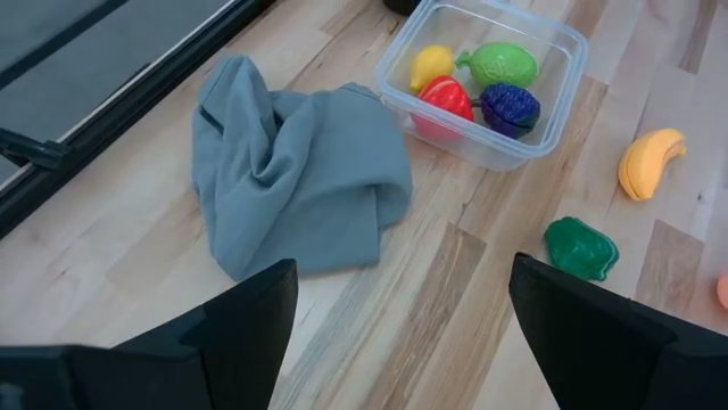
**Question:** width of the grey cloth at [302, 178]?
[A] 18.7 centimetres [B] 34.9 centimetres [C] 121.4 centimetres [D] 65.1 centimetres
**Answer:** [A] 18.7 centimetres

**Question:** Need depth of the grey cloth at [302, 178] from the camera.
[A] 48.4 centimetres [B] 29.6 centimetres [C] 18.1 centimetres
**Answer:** [B] 29.6 centimetres

